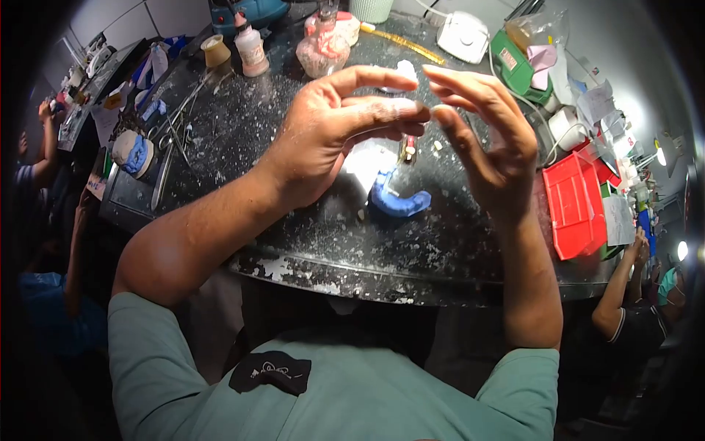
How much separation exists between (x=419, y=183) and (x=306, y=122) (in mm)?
171

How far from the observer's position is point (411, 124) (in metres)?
0.168

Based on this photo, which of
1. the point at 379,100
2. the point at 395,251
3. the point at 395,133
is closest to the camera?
the point at 379,100

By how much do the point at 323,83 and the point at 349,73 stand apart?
22 millimetres

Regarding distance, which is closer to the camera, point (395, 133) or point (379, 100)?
point (379, 100)

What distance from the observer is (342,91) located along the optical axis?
162 millimetres

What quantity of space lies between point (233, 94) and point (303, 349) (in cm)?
40.6

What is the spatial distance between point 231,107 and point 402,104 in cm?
25.2

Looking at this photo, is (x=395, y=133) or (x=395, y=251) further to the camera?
(x=395, y=251)

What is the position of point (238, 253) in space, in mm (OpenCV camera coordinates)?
(-133, 41, 222)

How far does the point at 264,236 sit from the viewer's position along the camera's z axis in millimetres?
229

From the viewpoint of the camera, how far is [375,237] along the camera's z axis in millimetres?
245

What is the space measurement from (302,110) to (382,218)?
146 millimetres

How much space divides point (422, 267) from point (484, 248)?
9.4 cm

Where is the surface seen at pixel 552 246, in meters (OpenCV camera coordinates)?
(0.341, 0.055, 0.285)

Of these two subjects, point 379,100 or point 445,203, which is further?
point 445,203

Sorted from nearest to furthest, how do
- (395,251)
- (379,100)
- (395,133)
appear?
(379,100) → (395,133) → (395,251)

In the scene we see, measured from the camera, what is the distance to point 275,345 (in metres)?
0.302

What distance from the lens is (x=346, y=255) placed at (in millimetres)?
237

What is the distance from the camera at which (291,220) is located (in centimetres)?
23.6

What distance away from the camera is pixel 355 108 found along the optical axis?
0.143m

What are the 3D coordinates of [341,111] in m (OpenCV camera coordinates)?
(-0.012, -0.070, 0.141)

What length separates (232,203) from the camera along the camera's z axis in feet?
0.507
